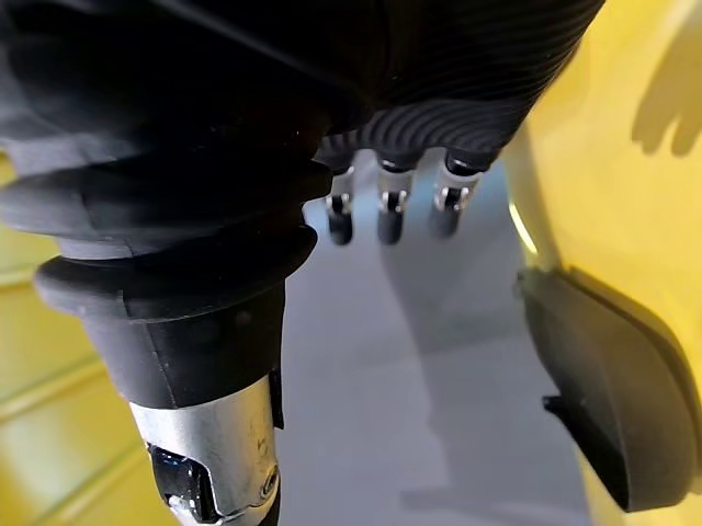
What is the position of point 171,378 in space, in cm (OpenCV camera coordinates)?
(-3.7, 2.2, 7.3)

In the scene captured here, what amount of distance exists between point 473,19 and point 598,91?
0.221 metres

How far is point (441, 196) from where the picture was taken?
17.0 cm

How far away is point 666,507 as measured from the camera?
20.3cm

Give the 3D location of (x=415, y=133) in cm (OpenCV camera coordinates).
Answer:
(2.4, -4.8, 11.0)

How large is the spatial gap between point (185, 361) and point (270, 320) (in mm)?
21

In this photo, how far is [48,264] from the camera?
63mm

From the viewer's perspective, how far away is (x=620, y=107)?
20.1 centimetres

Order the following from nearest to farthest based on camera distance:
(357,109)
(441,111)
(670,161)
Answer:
1. (357,109)
2. (441,111)
3. (670,161)

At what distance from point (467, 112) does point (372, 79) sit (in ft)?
0.156

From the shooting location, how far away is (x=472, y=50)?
73 mm

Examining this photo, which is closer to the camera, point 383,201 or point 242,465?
point 242,465

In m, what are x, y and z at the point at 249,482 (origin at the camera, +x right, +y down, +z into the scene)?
(-0.024, 0.054, 0.087)

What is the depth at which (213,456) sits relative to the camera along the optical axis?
82mm

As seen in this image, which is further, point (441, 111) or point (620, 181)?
point (620, 181)

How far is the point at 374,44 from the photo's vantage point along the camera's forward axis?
0.194ft

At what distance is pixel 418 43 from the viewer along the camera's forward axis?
6.7 centimetres

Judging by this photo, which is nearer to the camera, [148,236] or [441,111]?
[148,236]

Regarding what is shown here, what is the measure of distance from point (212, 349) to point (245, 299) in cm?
1.6

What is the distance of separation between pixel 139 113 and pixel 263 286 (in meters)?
0.035

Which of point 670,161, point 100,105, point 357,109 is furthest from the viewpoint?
point 670,161

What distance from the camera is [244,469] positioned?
0.279 ft
